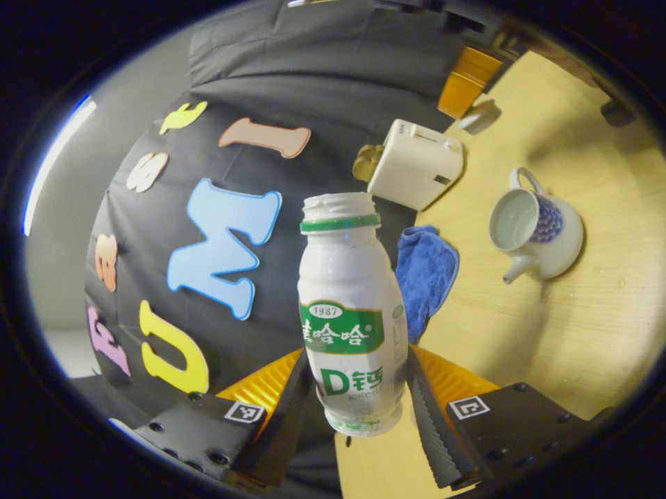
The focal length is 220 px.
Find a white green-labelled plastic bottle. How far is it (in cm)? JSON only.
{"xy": [348, 288], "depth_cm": 9.3}
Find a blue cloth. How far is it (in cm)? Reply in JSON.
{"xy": [429, 257], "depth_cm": 40.5}
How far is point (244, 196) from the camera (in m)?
0.569
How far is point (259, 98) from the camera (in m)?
0.633
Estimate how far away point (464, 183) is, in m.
0.388
